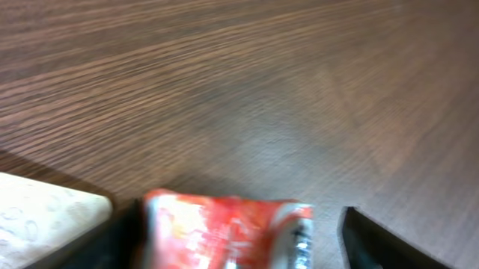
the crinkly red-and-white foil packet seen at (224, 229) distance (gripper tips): 0.007 meters
